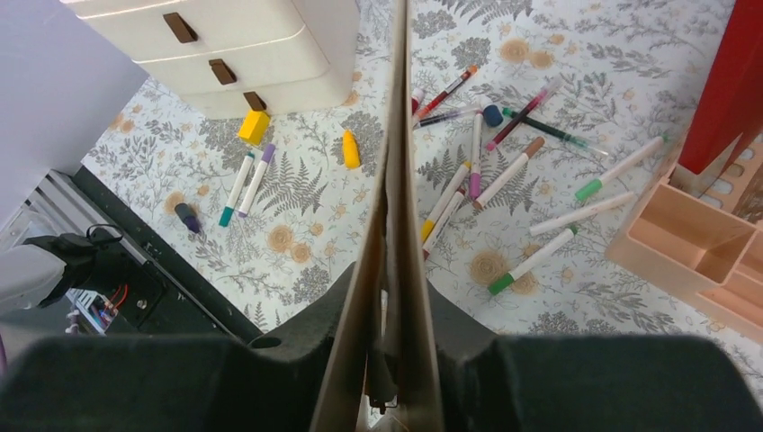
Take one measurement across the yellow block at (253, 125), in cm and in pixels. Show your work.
Physical size ≈ 5.4 cm
Opposite edges: (246, 142), (261, 111)
Size in pixels = √((261 - 246)² + (142 - 111)²) = 34 px
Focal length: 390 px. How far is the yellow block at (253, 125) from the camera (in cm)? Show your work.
Depth = focal length · physical size / size in pixels = 390 · 5.4 / 34 = 61.9 cm
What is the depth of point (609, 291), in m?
0.427
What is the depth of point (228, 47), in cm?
48.4
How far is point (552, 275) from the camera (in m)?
0.448
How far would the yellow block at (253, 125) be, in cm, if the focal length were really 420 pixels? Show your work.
Depth = focal length · physical size / size in pixels = 420 · 5.4 / 34 = 66.7 cm
